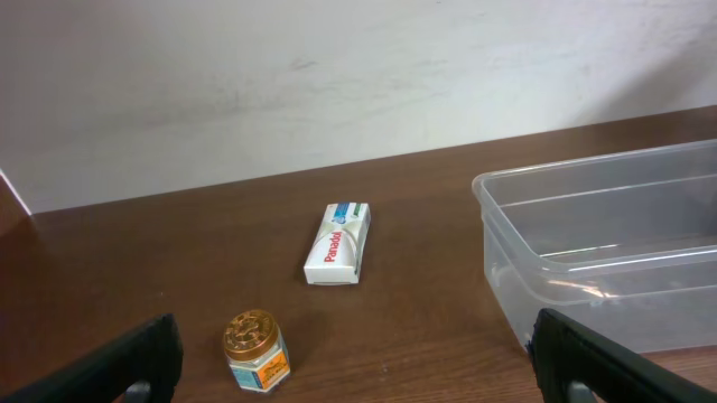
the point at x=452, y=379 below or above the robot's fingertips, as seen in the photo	below
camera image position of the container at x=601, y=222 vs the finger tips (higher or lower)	higher
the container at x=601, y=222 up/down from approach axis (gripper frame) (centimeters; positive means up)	-9
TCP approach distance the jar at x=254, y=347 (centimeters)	11
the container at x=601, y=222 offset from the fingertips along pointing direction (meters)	0.23
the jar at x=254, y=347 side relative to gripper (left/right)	left
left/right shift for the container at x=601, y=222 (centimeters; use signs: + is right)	+23
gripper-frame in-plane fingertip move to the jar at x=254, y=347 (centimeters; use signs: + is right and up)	[-7, -13]
